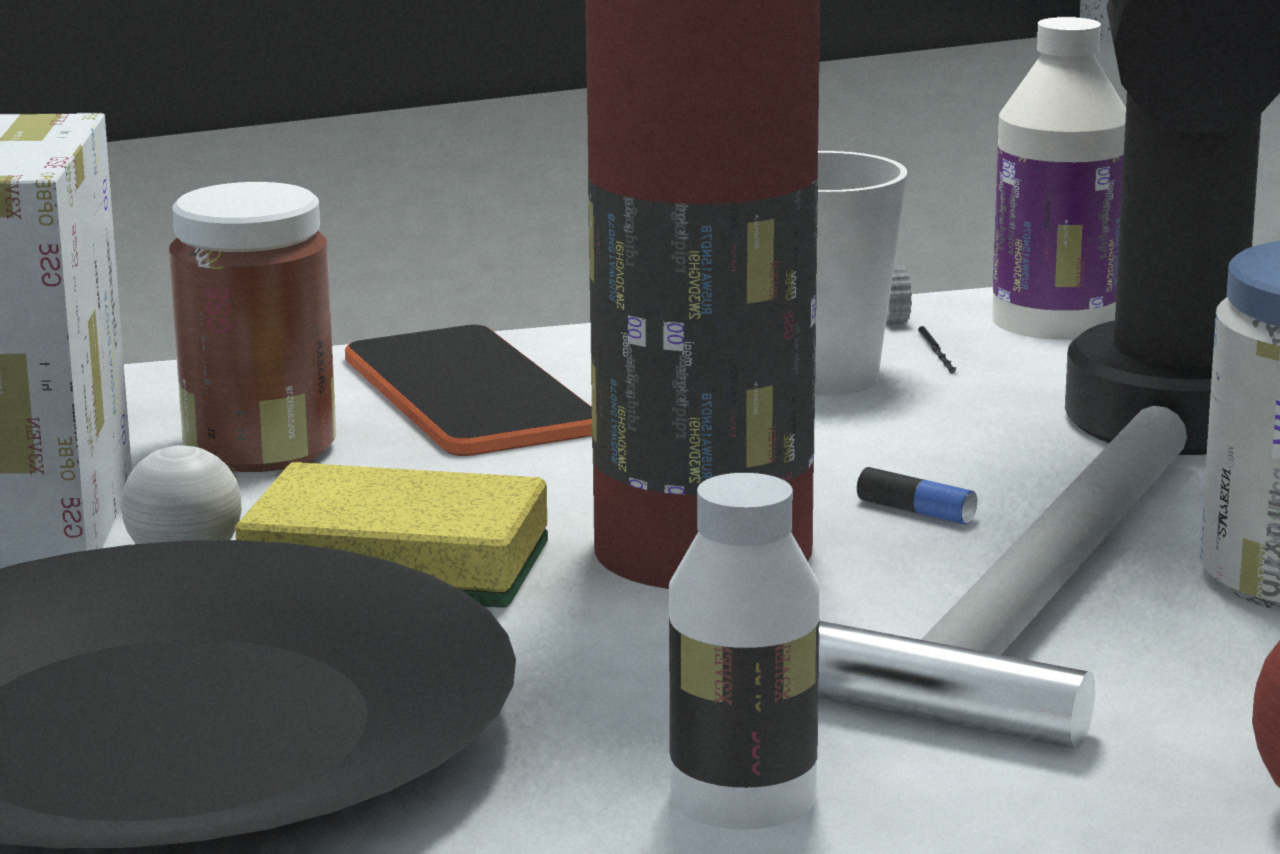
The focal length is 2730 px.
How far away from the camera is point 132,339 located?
3.681 meters

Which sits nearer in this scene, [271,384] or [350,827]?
[350,827]

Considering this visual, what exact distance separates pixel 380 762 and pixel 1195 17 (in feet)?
1.586

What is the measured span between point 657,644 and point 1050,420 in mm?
300

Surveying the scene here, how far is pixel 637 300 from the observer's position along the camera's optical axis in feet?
3.366

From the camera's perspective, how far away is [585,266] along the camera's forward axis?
3.986 metres

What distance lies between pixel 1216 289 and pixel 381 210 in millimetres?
3180

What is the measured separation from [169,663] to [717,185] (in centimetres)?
26.5

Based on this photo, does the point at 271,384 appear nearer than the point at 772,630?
No

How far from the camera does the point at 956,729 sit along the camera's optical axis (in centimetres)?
94.3

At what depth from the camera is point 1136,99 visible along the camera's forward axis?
1148 mm

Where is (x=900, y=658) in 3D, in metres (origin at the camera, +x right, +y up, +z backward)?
(0.090, -0.080, -0.942)

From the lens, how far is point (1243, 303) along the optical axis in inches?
39.86

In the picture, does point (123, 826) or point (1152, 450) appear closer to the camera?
point (123, 826)

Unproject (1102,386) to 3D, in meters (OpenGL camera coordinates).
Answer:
(0.203, 0.018, -1.199)

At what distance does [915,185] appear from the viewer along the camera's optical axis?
173.23 inches

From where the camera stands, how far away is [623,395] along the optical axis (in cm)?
104.4
